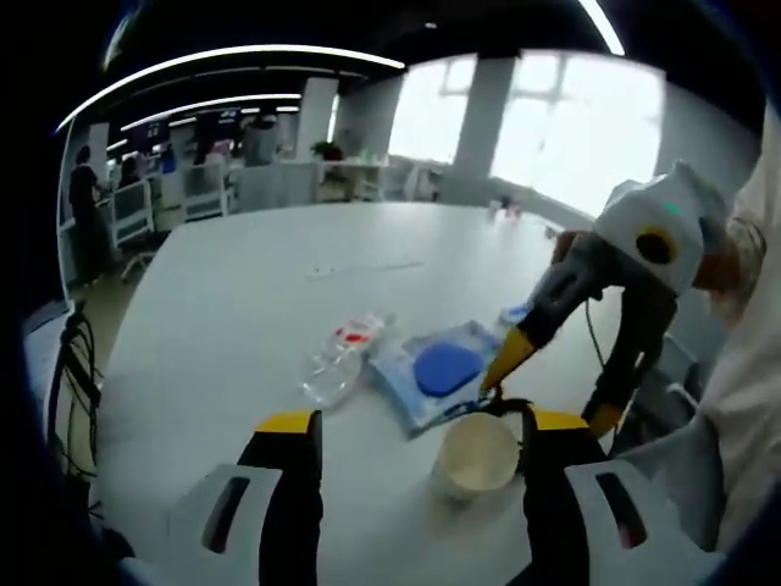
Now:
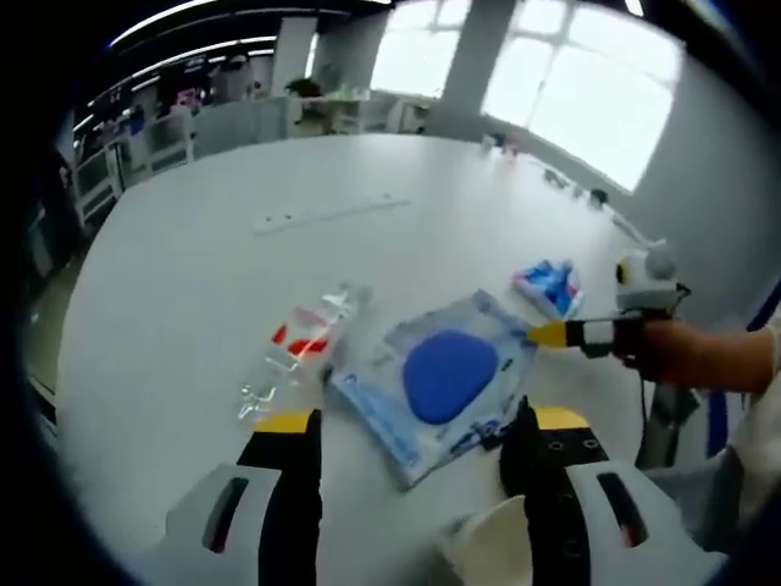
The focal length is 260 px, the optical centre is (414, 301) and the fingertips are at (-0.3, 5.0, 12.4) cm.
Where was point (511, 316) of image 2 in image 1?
[493, 336]
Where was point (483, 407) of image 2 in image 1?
[469, 390]
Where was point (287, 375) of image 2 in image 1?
[331, 366]
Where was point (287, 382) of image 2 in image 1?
[330, 370]
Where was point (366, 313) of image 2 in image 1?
[390, 332]
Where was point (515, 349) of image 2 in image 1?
[494, 357]
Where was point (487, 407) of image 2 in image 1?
[471, 390]
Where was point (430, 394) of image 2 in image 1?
[431, 379]
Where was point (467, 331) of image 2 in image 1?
[461, 345]
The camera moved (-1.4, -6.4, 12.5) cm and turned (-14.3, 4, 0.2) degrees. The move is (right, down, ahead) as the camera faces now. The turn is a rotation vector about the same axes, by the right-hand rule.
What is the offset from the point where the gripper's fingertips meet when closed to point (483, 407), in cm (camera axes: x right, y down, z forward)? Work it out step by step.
Same point in image 1: (469, 390)
Lens distortion: small
Corrected for the turn = (469, 390) rotated by (14.3, -4, -0.2) degrees = (448, 321)
Parallax in y = 321 - 407 = -86 px
Pixels from centre = 321 - 301 = 20 px
Depth = (focal length * move down - pixels from centre * move ahead) / parallax = (260 * (-6.4) - 20 * 12.5) / (-86) = (-1664 - 250) / (-86) = -1914 / (-86) = 22.3 cm
Right of the camera ~ 6.4 cm
Down from the camera ~ 9.9 cm
From the fingertips = (right, down, depth) - fingertips = (6.4, 9.9, 22.3) - (-0.3, 5.0, 12.4) = (6.7, 4.9, 9.9) cm
Between the fingers? no
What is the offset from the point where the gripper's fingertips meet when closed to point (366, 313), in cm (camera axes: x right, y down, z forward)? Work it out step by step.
Same point in image 1: (390, 332)
Lens distortion: small
Corrected for the turn = (390, 332) rotated by (14.3, -4, -0.2) degrees = (371, 267)
Parallax in y = 267 - 313 = -46 px
Pixels from centre = 267 - 301 = -34 px
Depth = (focal length * move down - pixels from centre * move ahead) / parallax = (260 * (-6.4) - (-34) * 12.5) / (-46) = (-1664 - (-425)) / (-46) = -1239 / (-46) = 26.9 cm
Right of the camera = (x - centre x) * depth / focal length = (366 - 414) * 26.9 / 260 = -5.0 cm
Down from the camera = (y - centre y) * depth / focal length = (313 - 301) * 26.9 / 260 = 1.2 cm
From the fingertips = (right, down, depth) - fingertips = (-5.0, 1.2, 26.9) - (-0.3, 5.0, 12.4) = (-4.7, -3.8, 14.5) cm
Between the fingers? no
